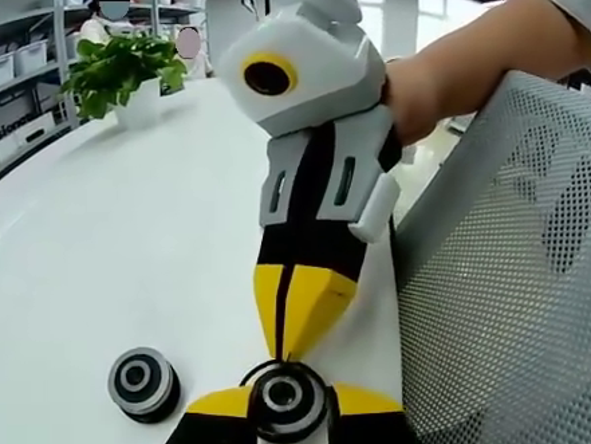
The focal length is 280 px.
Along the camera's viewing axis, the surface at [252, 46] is 4 inches out.
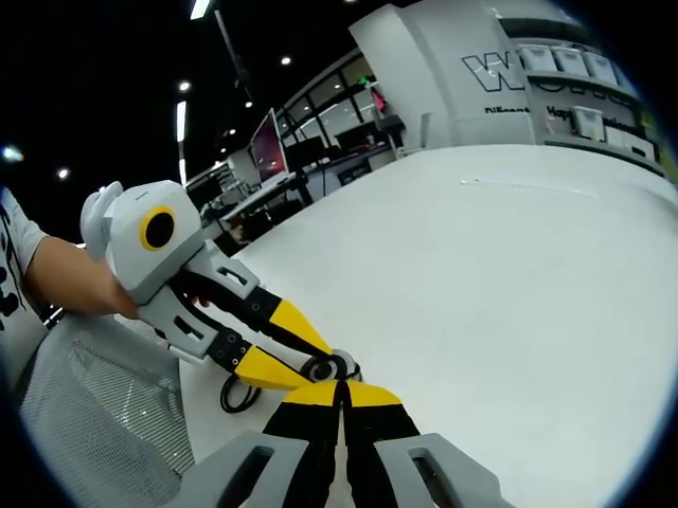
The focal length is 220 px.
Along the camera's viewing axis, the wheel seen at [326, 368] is 5 inches out.
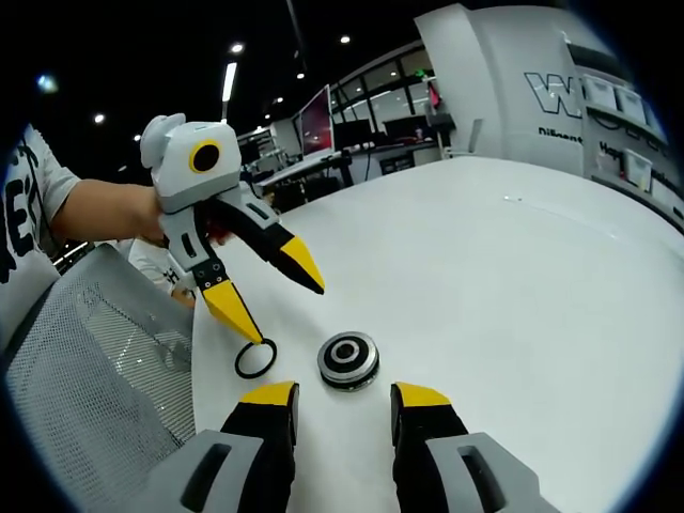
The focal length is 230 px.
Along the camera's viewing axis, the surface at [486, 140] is 58 inches out.
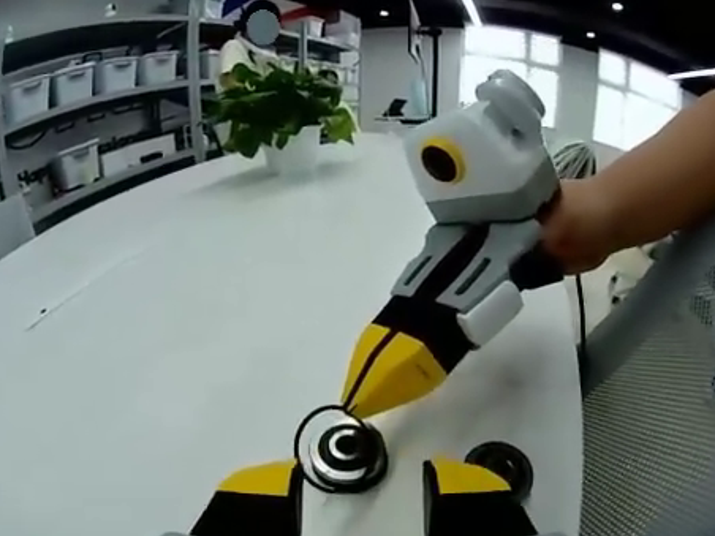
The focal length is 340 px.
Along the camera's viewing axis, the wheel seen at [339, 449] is 6 inches out.
